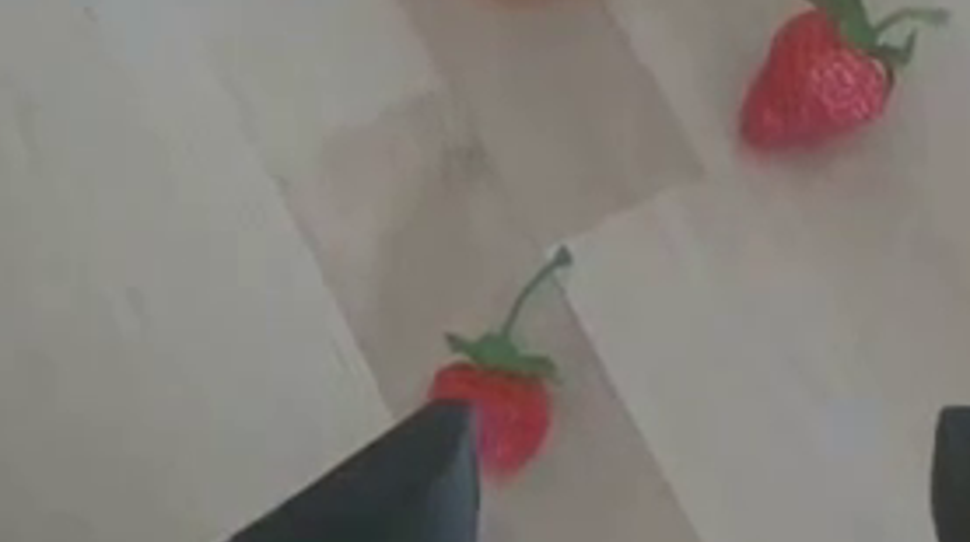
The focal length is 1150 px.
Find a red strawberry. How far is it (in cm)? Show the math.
Location: (506, 375)
Opposite edges: (456, 354), (554, 364)
Size in the image = √((554 - 456)² + (364 - 354)²) = 99 px
Actual size ≈ 2.2 cm
Depth = focal length · actual size / size in the image = 1150 · 2.2 / 99 = 25.6 cm
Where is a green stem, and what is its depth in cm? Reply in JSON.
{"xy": [558, 260], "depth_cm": 26.6}
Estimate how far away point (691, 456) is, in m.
0.259
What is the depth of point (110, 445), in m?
0.239
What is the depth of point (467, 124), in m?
0.273
